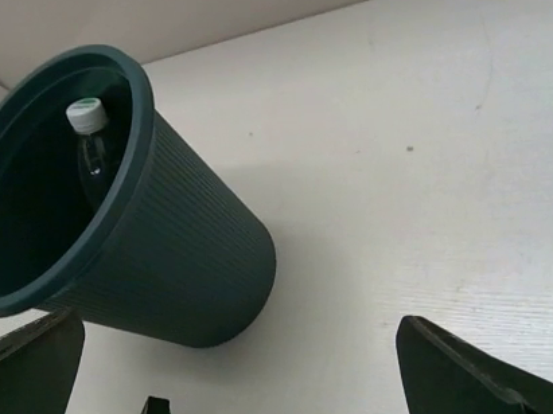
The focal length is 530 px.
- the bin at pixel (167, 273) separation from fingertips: 28 cm
